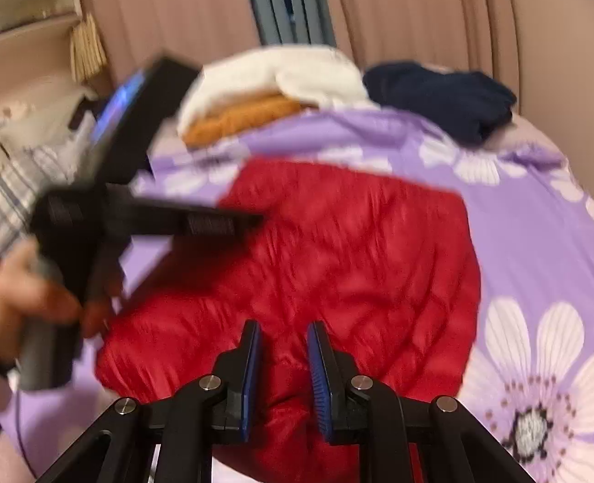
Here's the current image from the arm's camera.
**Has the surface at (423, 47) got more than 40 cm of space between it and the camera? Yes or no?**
Yes

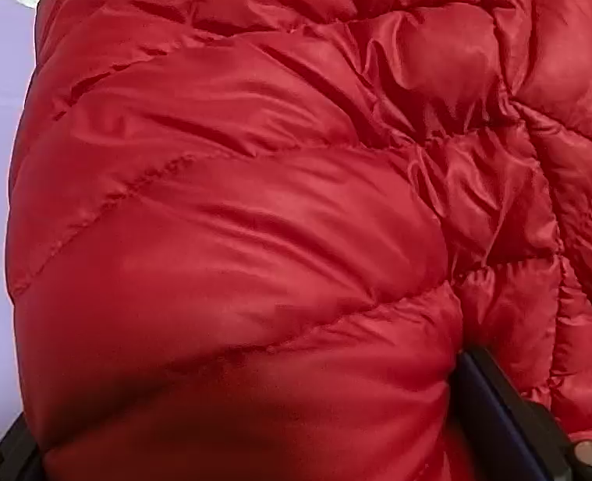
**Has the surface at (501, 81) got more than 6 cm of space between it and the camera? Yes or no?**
Yes

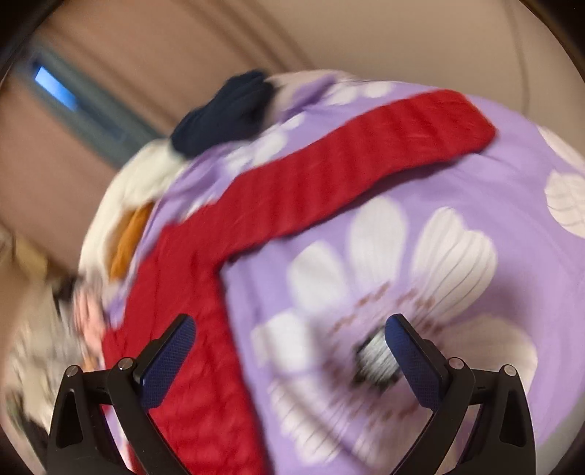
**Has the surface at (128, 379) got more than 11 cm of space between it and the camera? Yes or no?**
No

